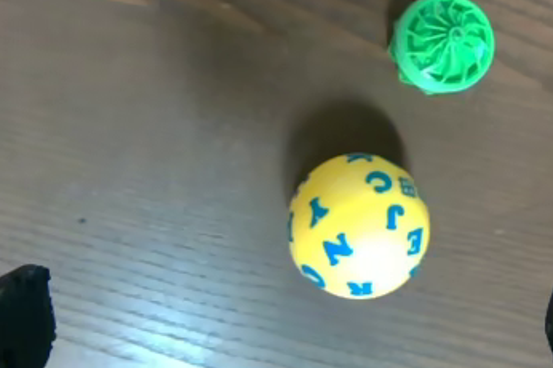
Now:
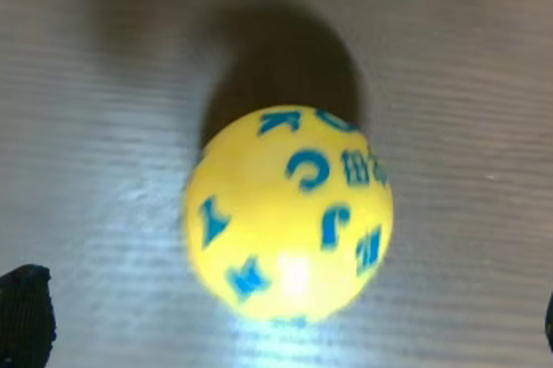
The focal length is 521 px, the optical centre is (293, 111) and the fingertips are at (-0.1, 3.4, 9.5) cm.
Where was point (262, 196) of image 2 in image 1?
[351, 193]
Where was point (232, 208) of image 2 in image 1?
[331, 201]
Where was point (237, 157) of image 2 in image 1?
[334, 174]
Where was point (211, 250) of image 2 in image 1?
[316, 228]
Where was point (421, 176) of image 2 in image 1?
[446, 226]
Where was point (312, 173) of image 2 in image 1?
[381, 184]
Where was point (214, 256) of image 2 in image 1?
[317, 233]
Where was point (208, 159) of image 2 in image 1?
[310, 180]
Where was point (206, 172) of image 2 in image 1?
[310, 186]
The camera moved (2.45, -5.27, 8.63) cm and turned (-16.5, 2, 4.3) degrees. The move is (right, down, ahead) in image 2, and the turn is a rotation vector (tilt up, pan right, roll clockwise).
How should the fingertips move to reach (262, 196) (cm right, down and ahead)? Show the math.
Same point in image 1: (351, 193)
Lens distortion: small
Without the rotation = (351, 193) rotated by (16.5, -2, -4.3) degrees = (333, 38)
Parallax in y = 38 - 196 = -158 px
Pixels from centre = 38 - 111 = -73 px
Depth = (focal length × move down - pixels from centre × move ahead) / parallax = (521 × (-5.27) - (-73) × 8.63) / (-158) = (-2745.67 - (-629.99)) / (-158) = -2115.68 / (-158) = 13.4 cm
Right of the camera = (x - centre x) × depth / focal length = (262 - 293) × 13.4 / 521 = -0.8 cm
Down from the camera = (y - centre y) × depth / focal length = (196 - 111) × 13.4 / 521 = 2.2 cm
From the fingertips = (right, down, depth) - fingertips = (-0.8, 2.2, 13.4) - (-0.1, 3.4, 9.5) = (-0.7, -1.2, 3.9) cm
If I closed now, would that point be between the fingertips? no
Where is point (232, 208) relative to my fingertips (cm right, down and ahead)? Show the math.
Same point in image 1: (331, 201)
Lens distortion: small
Without the rotation = (331, 201) rotated by (16.5, -2, -4.3) degrees = (313, 48)
Parallax in y = 48 - 208 = -160 px
Pixels from centre = 48 - 111 = -63 px
Depth = (focal length × move down - pixels from centre × move ahead) / parallax = (521 × (-5.27) - (-63) × 8.63) / (-160) = (-2745.67 - (-543.69)) / (-160) = -2201.98 / (-160) = 13.8 cm
Right of the camera = (x - centre x) × depth / focal length = (232 - 293) × 13.8 / 521 = -1.6 cm
Down from the camera = (y - centre y) × depth / focal length = (208 - 111) × 13.8 / 521 = 2.6 cm
From the fingertips = (right, down, depth) - fingertips = (-1.6, 2.6, 13.8) - (-0.1, 3.4, 9.5) = (-1.5, -0.8, 4.3) cm
If I closed now, would that point be between the fingertips? no
